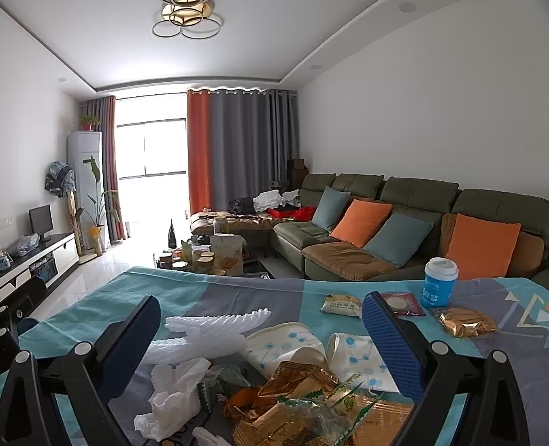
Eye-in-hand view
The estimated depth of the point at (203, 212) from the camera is 331.1 centimetres.
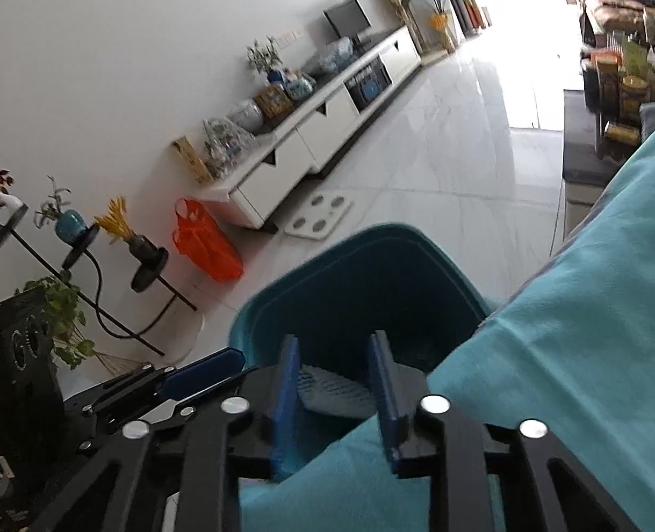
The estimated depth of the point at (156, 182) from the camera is 144.7 centimetres.
